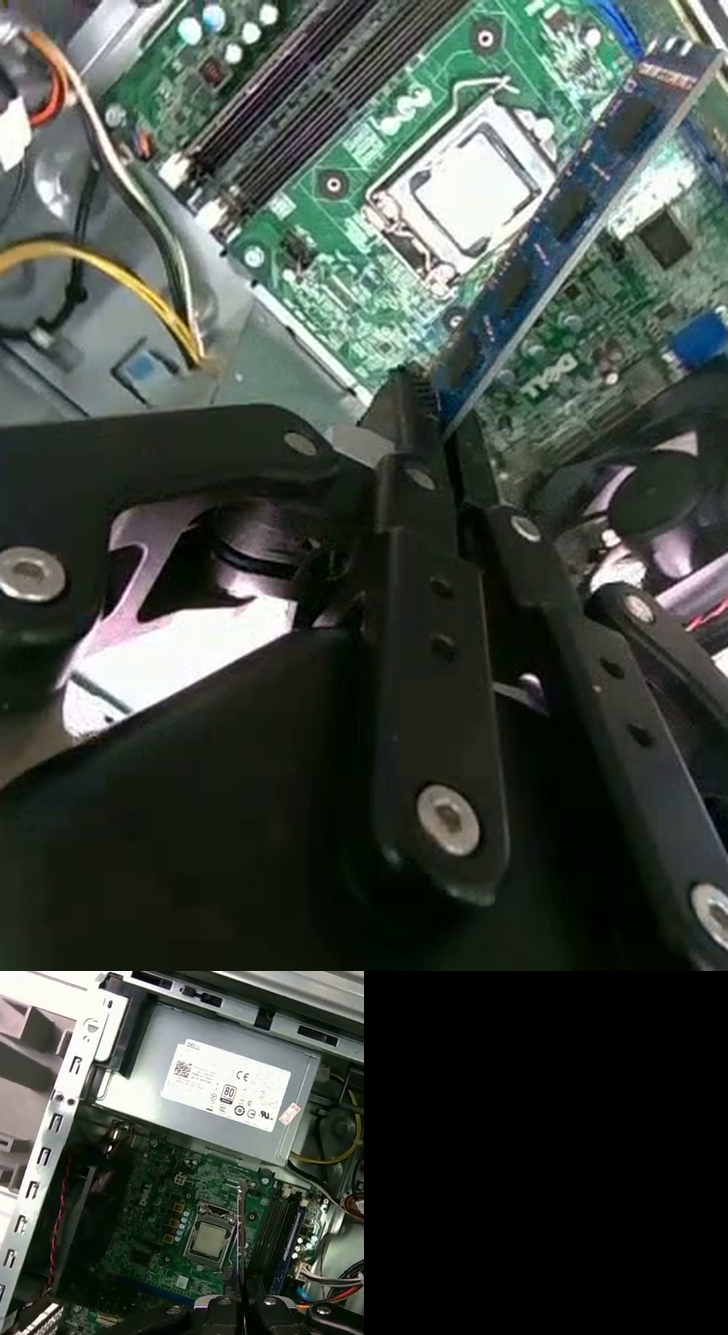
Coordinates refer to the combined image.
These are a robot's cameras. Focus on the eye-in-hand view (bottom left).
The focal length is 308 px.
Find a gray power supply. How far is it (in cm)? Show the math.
Location: (215, 1087)
Endpoints: (139, 1055), (302, 1113)
Apparent size = √((302 - 139)² + (1113 - 1055)²) = 173 px
Real size ≈ 11.5 cm
Distance = focal length · real size / apparent size = 308 · 11.5 / 173 = 20.5 cm
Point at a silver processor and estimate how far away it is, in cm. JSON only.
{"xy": [207, 1239], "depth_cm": 33.9}
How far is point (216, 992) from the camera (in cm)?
19.4
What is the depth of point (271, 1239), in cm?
34.1
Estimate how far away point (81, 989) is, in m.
0.357
